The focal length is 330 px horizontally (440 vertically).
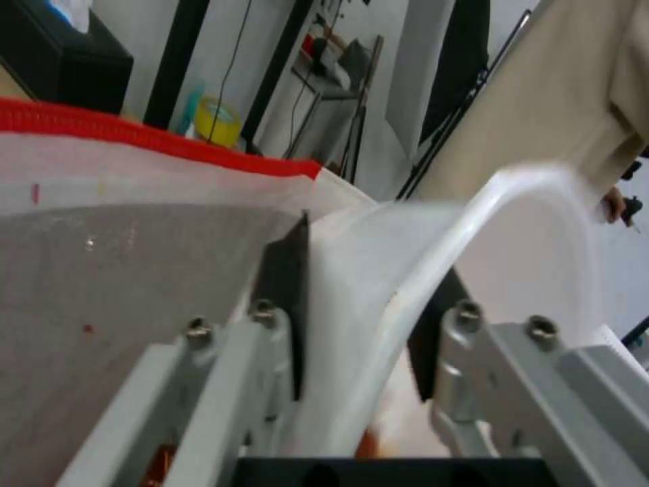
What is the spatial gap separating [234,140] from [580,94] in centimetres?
80.3

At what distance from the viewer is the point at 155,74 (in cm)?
82.2

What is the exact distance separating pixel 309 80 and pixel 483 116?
1044 mm

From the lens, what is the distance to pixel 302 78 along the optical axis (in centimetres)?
155.2

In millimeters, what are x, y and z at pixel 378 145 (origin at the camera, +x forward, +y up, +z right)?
(2601, 576, 421)

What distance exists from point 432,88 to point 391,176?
132.2 centimetres

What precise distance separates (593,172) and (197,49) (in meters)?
0.94

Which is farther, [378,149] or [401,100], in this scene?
[378,149]

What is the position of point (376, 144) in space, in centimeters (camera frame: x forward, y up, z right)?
(260.5, 58.1, 41.1)

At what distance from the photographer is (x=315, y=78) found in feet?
5.46

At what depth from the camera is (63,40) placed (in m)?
0.48

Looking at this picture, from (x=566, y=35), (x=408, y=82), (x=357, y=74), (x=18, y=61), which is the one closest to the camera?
(x=18, y=61)

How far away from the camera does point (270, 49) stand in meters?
1.16

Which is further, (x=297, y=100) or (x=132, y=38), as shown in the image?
(x=297, y=100)

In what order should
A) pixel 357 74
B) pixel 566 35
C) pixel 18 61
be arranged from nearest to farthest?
pixel 18 61
pixel 566 35
pixel 357 74

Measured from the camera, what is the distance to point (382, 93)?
8.163ft

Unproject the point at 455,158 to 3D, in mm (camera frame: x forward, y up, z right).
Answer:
(760, 145, 303)

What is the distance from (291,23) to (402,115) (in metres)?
0.60

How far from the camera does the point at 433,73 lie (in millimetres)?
1263

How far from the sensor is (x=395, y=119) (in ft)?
5.19

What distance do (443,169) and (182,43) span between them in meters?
0.64

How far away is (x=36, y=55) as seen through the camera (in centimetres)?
47.6
